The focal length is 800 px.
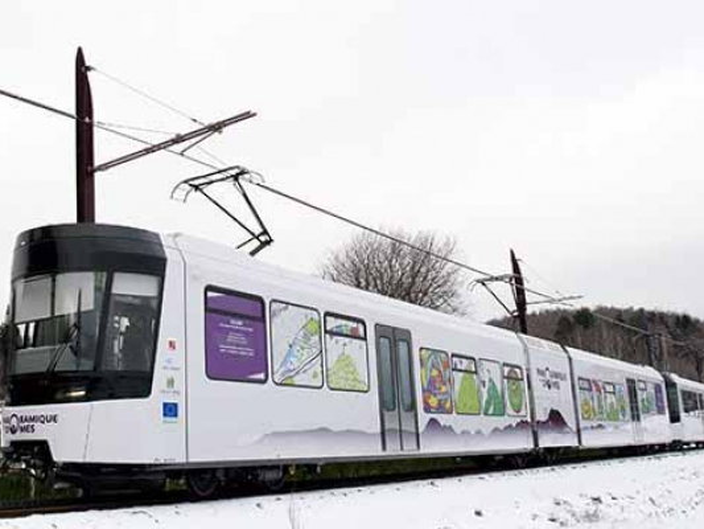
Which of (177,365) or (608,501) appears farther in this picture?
(608,501)

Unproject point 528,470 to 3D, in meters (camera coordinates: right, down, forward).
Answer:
(3.58, 4.16, 16.30)

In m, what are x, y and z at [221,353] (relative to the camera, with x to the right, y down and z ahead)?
(-1.59, 1.08, 9.69)

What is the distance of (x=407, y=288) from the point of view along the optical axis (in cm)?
4013

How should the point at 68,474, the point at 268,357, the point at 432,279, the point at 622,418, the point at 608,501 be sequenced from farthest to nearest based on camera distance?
1. the point at 432,279
2. the point at 622,418
3. the point at 608,501
4. the point at 268,357
5. the point at 68,474

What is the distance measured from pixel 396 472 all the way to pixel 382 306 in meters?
4.17

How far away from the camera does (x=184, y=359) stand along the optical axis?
9147mm

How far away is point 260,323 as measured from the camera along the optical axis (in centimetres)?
1048

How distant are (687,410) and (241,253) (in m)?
25.5

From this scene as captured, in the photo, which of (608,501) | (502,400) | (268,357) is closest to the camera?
(268,357)

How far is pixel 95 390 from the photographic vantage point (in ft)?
27.4

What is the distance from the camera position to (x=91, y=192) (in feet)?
39.3

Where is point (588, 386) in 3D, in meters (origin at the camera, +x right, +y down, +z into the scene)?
(6.73, 3.48, 22.97)

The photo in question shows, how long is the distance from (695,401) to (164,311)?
28.5 m

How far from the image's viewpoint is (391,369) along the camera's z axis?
43.8 feet

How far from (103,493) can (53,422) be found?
229cm

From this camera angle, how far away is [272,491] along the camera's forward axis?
36.1ft

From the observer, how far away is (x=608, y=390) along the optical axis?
2435 centimetres

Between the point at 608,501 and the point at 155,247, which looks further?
the point at 608,501

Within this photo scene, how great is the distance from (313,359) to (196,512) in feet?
11.9

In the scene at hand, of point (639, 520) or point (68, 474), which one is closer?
point (68, 474)

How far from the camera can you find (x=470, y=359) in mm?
16245

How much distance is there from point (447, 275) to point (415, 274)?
192cm
